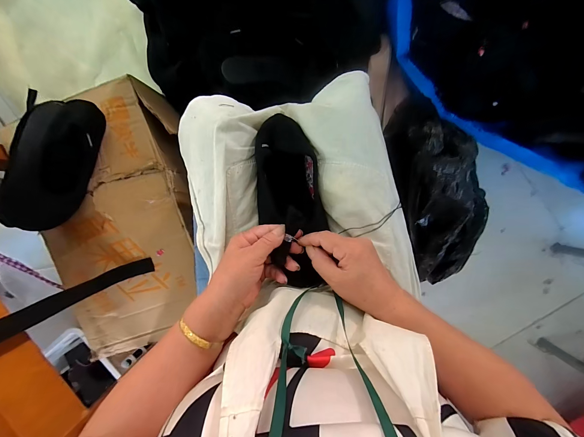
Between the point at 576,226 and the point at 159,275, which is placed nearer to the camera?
the point at 159,275

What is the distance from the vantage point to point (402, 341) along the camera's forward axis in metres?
0.224

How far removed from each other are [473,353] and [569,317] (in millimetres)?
785

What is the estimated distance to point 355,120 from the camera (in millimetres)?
354

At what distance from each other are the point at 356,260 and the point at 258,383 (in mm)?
156

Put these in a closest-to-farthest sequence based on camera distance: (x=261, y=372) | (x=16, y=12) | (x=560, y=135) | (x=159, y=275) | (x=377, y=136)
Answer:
(x=261, y=372) → (x=377, y=136) → (x=159, y=275) → (x=560, y=135) → (x=16, y=12)

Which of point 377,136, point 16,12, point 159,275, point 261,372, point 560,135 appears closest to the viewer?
point 261,372

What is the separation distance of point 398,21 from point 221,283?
0.662 metres

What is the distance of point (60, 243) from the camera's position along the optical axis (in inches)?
22.00

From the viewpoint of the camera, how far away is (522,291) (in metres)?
0.865

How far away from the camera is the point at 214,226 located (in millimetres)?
376

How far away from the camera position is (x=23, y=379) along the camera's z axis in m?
0.359

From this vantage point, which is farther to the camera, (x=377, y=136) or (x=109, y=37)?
(x=109, y=37)

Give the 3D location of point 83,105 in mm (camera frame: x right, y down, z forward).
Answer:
(-370, -201, 456)

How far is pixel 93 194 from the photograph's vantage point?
0.521m

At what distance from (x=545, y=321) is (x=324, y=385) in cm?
98.8

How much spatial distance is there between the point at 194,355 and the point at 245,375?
0.366ft

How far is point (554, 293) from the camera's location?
79.6cm

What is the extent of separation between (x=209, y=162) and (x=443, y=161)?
1.105ft

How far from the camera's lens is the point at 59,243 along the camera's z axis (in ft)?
1.833

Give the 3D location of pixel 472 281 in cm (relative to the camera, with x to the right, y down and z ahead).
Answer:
(67.7, 23.6, 96.7)

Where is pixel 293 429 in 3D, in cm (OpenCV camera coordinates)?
(0.1, 15.0, 18.2)
